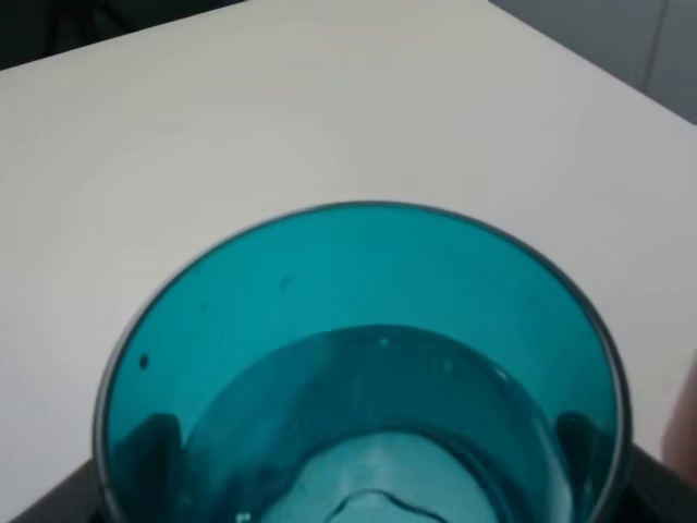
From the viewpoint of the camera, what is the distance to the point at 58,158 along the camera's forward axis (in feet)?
1.566

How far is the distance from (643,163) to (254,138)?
254 mm

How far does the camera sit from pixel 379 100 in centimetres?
48.2

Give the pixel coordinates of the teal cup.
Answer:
[370, 361]

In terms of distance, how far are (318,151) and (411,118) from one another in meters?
0.071

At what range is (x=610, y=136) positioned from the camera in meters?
0.433

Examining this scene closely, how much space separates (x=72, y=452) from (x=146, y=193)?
0.182 m

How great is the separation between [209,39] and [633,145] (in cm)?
35.3

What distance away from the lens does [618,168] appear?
1.347 ft

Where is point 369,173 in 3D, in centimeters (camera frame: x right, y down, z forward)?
(1.2, -5.8, 42.9)

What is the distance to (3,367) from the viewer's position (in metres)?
0.351

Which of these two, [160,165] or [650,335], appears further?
[160,165]

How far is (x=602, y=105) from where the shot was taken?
1.502ft

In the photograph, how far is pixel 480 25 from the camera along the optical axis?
1.774 ft

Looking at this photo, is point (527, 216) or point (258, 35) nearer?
point (527, 216)

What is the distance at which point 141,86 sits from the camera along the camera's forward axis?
0.532m

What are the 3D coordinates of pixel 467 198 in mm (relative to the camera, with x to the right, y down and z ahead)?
(71, -39, 405)
